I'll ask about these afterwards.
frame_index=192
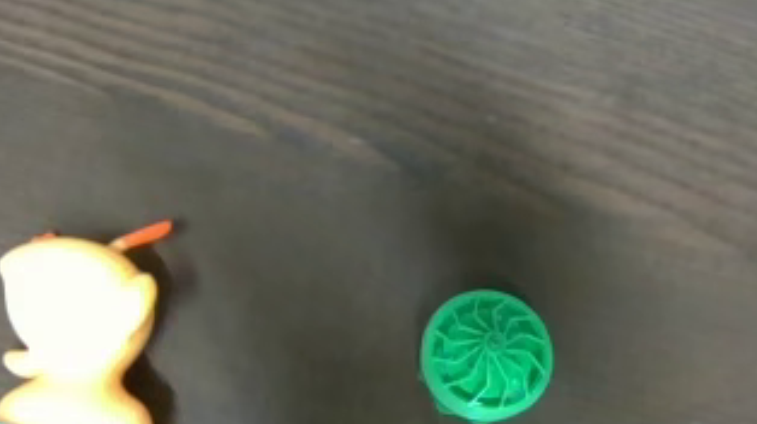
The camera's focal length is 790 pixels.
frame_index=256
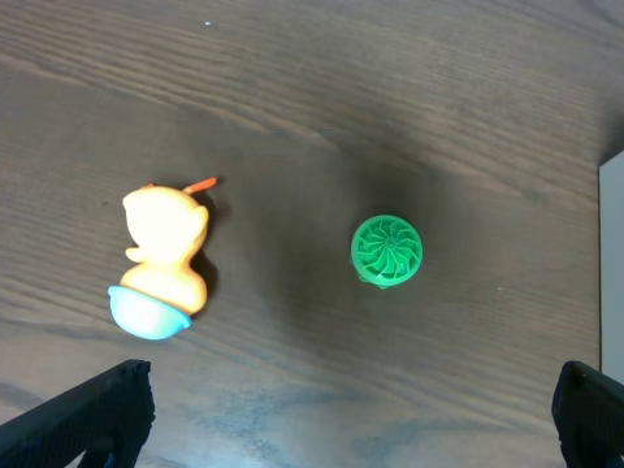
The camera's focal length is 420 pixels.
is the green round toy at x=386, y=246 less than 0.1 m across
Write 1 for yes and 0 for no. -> 1
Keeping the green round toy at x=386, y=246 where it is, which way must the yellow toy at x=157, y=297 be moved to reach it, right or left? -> right
